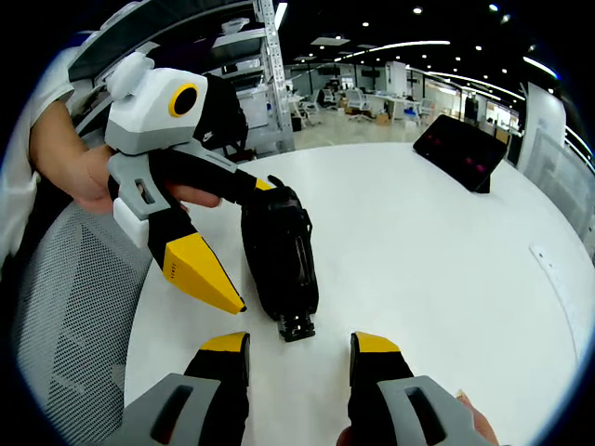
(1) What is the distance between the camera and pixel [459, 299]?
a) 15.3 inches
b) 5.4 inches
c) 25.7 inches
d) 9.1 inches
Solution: b
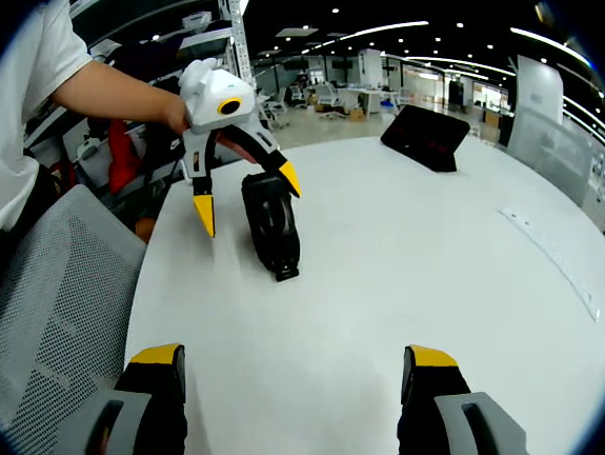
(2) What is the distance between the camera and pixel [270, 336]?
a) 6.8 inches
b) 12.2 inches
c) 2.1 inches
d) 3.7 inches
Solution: a
